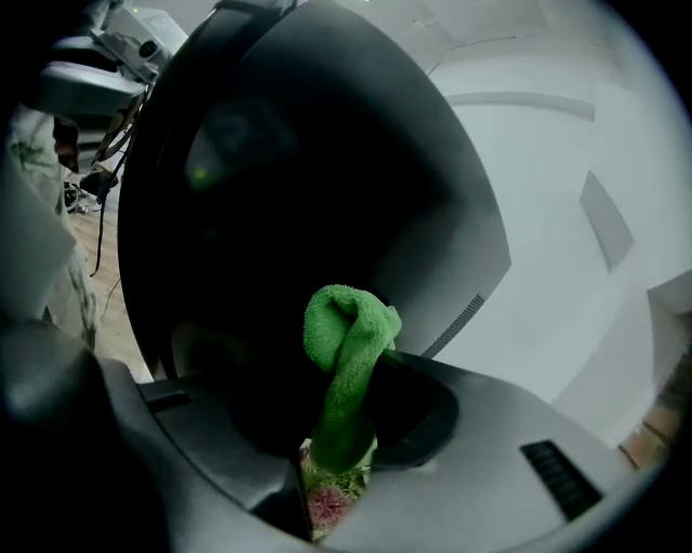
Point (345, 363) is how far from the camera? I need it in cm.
7.3 cm.

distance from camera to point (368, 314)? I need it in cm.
7.6 cm.

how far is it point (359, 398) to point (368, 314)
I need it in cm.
4.1 cm.

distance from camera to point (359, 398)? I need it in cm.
6.7 cm.

